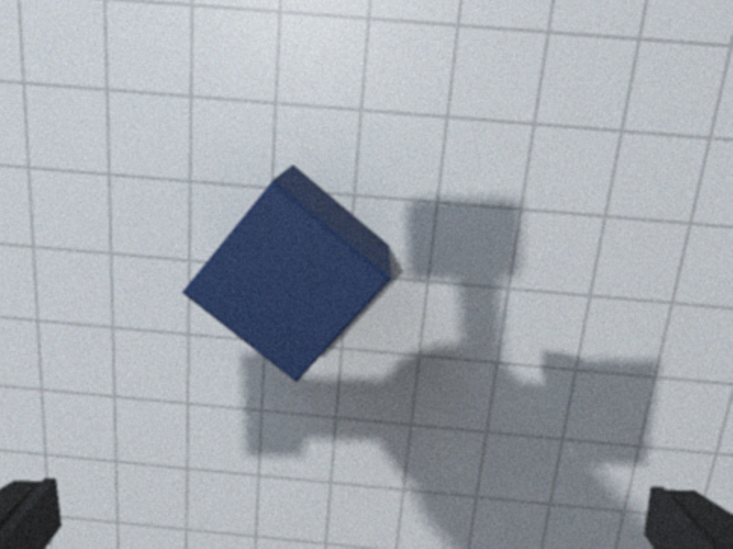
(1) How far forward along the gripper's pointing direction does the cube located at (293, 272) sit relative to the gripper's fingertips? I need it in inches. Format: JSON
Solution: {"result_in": 3.5}
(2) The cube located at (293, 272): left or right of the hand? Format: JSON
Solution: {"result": "left"}
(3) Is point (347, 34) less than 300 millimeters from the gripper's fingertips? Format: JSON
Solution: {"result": true}
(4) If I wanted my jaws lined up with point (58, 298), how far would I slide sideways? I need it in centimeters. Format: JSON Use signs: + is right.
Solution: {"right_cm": -11.8}
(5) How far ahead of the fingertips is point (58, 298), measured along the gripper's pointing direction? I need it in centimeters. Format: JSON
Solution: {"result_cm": 14.1}
